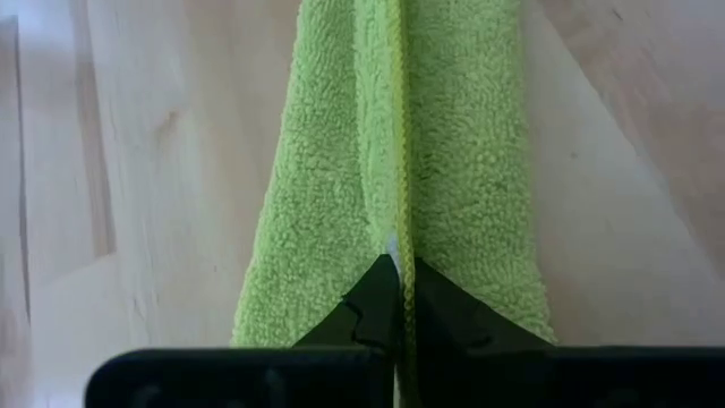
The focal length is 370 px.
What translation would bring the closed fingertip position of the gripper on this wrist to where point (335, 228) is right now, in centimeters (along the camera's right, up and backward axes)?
(-2.0, 1.2, -0.7)

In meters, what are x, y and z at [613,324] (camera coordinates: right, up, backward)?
(0.063, -0.030, -0.092)

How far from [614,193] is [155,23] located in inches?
7.13

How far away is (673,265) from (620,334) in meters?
0.022

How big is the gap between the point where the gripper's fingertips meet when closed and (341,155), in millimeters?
42

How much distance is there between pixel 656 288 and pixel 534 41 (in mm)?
78

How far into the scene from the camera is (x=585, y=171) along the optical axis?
3.99 inches

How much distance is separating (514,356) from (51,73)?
0.213 meters

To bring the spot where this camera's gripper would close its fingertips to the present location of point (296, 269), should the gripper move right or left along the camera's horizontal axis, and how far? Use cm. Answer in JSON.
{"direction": "left", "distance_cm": 3.2}

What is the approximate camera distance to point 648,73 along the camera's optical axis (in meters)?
0.103

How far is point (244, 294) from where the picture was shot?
116 mm

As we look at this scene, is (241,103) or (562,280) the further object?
(241,103)

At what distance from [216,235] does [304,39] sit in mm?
75

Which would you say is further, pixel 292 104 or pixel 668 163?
pixel 292 104

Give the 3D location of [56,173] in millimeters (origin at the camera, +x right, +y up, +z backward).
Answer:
(-127, 14, -149)

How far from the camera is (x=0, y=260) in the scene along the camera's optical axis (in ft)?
0.479

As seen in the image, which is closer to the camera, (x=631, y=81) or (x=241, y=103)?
(x=631, y=81)

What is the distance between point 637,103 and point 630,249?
0.041 m

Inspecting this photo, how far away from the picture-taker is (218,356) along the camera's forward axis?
0.035m

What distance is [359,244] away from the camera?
114mm

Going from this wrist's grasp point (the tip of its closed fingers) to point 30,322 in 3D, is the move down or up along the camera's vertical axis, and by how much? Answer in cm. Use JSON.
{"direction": "down", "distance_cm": 2.4}

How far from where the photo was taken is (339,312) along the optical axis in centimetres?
7.1

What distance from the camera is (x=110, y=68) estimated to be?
154 millimetres

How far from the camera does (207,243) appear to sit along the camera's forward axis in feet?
0.410

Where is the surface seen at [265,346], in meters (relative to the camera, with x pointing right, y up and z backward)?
(-0.030, -0.042, -0.110)
